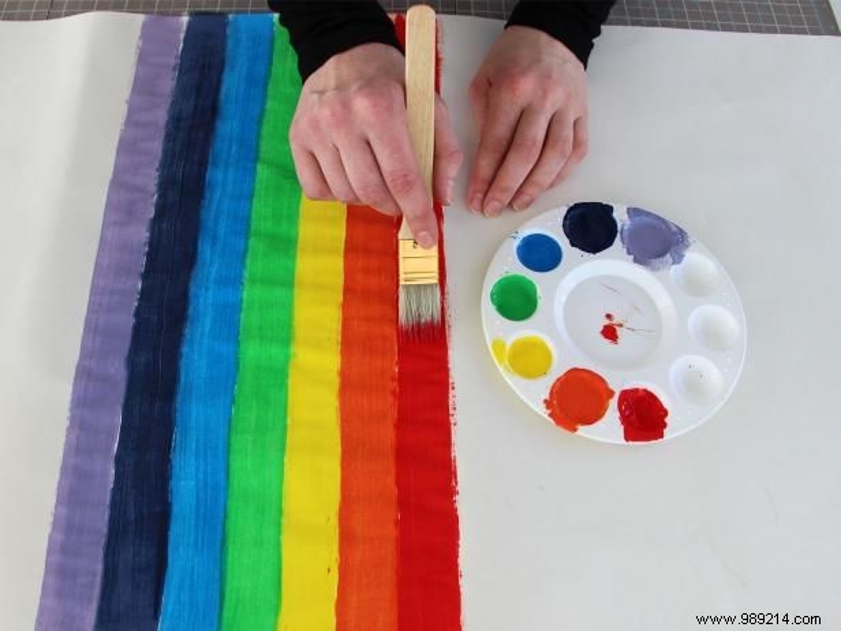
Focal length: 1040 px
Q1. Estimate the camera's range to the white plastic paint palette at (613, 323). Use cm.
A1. Around 66 centimeters.

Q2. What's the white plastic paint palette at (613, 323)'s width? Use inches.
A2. Around 7 inches.

